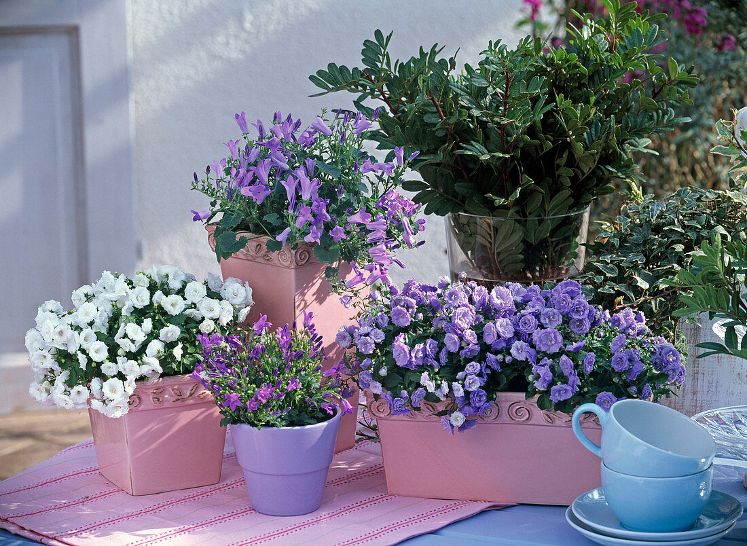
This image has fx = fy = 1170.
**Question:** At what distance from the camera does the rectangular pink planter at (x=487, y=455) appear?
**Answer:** approx. 1.16 metres

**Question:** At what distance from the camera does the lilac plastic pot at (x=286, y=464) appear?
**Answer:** approx. 1.13 metres

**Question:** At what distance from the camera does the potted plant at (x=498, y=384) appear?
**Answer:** approx. 1.15 metres

